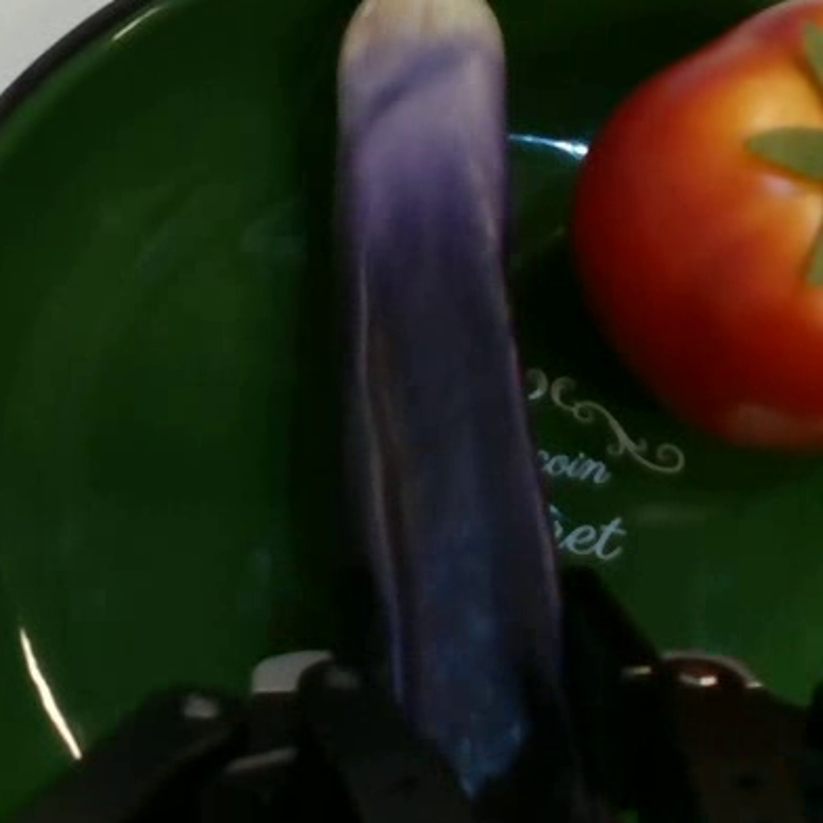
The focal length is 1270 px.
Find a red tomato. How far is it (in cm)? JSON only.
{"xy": [737, 229], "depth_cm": 19.6}
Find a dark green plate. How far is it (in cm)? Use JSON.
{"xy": [89, 465], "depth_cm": 22.8}
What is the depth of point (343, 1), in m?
0.23
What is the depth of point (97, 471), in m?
0.23
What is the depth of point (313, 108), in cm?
24.4
